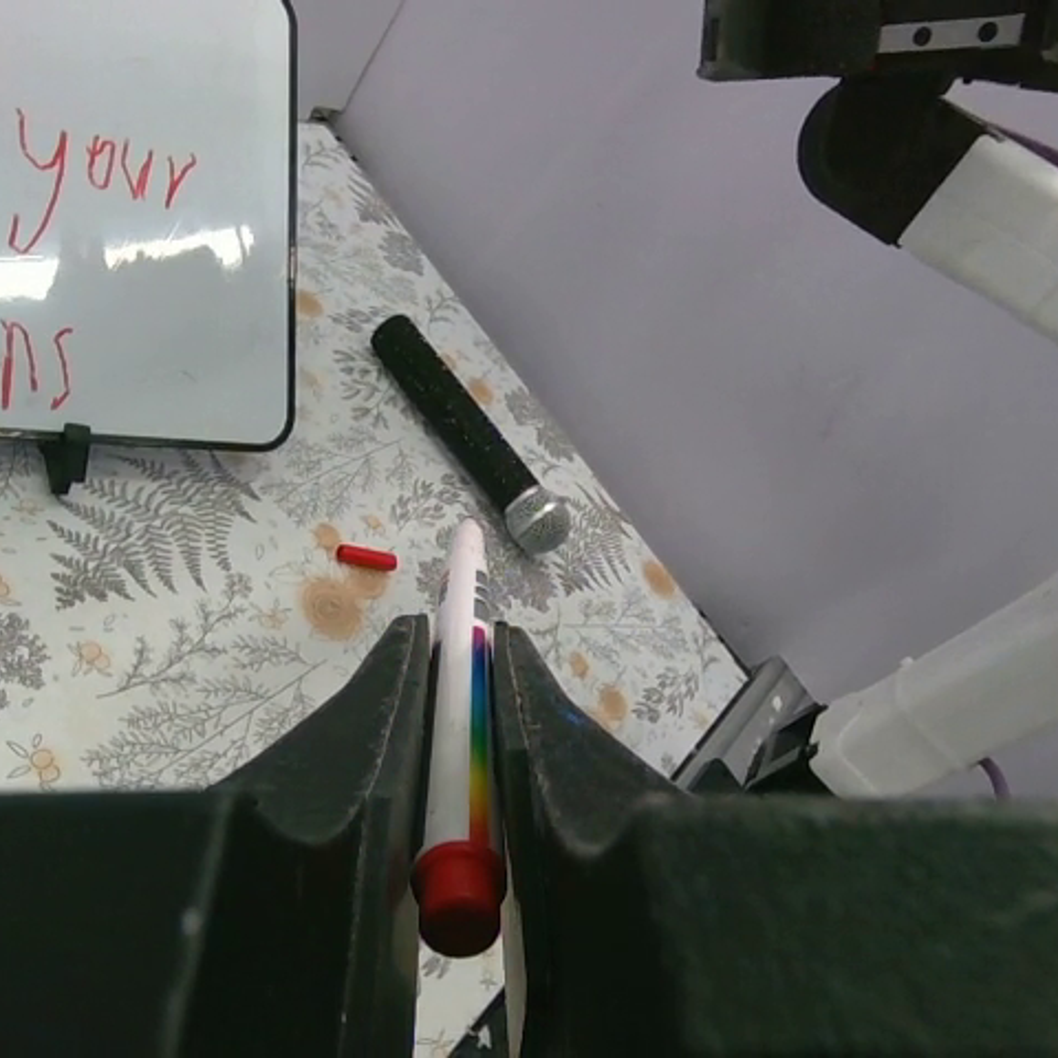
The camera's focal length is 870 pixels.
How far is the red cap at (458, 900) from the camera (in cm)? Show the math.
Physical size ≈ 1.1 cm
Endpoints: (458, 843), (458, 955)
Apparent size = 955 - 843 = 112 px
Depth = focal length × physical size / apparent size = 870 × 1.1 / 112 = 8.5 cm
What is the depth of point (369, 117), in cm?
92.8
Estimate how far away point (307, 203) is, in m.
0.80
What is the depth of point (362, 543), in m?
0.60
